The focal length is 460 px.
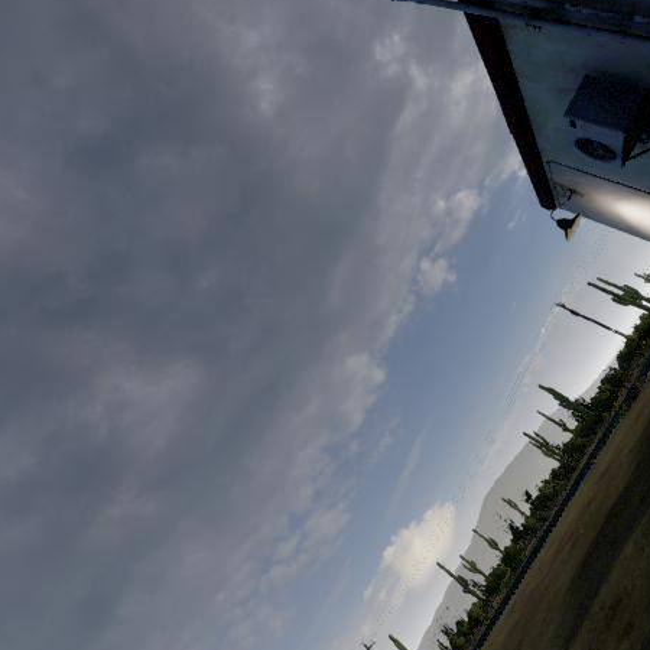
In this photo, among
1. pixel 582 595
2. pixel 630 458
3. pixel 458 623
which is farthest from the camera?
pixel 458 623

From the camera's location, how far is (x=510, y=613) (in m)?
25.1

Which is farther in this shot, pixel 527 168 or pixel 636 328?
pixel 636 328

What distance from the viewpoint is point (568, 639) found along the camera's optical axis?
415 inches

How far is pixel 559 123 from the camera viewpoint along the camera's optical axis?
5016mm

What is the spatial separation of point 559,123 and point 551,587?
1889 centimetres

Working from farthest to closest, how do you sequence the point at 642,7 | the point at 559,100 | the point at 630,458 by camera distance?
the point at 630,458 > the point at 559,100 > the point at 642,7

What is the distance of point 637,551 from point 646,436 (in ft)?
26.8

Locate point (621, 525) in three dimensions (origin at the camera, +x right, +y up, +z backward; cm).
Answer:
(820, -547, -1191)

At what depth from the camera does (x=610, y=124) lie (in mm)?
3696

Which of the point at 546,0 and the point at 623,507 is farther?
the point at 623,507

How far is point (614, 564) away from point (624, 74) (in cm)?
1070

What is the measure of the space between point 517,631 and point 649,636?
16619 mm

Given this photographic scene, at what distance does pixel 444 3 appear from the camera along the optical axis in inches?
152

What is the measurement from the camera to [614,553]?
10726 mm

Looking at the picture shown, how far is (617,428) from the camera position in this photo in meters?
24.9

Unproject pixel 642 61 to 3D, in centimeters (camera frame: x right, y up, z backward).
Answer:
(248, 205, -337)

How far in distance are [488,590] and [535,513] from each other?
910 inches

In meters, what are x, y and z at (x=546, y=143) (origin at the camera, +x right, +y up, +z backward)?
(2.90, 2.34, -5.71)

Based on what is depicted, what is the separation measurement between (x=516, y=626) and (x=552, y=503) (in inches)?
812

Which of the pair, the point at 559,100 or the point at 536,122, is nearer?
the point at 559,100

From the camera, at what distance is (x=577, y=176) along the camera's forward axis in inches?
245

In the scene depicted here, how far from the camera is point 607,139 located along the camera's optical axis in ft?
12.7
